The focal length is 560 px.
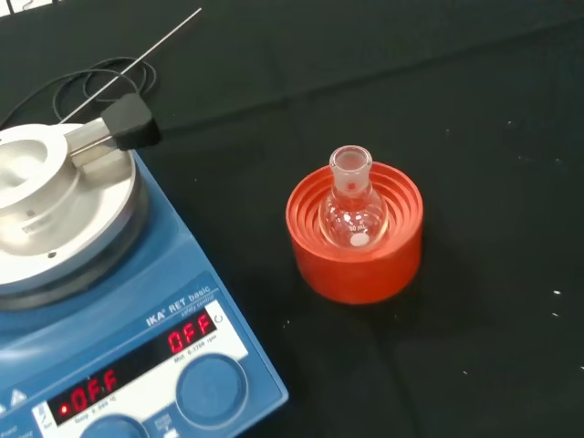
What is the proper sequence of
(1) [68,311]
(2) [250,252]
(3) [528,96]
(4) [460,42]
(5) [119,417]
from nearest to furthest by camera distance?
(5) [119,417]
(1) [68,311]
(2) [250,252]
(3) [528,96]
(4) [460,42]

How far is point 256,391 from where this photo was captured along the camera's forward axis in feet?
1.067

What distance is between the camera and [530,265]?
39.4 centimetres

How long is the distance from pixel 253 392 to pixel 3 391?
144 mm

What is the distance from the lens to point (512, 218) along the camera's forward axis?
423 mm

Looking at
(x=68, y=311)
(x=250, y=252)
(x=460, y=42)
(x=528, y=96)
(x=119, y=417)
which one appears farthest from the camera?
(x=460, y=42)

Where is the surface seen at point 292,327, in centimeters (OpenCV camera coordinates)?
(-0.2, 7.5, 38.7)

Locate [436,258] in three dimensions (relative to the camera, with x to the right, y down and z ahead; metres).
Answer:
(0.104, 0.028, 0.408)

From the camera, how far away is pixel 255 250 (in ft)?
1.429

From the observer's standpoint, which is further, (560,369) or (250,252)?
(250,252)

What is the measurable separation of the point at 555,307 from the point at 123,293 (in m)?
0.280

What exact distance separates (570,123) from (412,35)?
197mm

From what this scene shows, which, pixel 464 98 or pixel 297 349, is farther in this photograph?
pixel 464 98

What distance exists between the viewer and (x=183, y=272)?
355mm

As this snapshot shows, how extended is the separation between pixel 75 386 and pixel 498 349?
0.259 metres

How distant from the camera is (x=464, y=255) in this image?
407 mm

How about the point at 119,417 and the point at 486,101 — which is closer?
the point at 119,417

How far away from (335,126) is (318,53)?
12.3cm

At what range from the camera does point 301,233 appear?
1.265 ft

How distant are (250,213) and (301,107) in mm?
141

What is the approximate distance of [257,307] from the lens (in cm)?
40.1

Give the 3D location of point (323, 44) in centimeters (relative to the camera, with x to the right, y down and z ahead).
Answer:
(3.1, -19.2, 60.9)

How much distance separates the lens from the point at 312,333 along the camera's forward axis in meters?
0.382
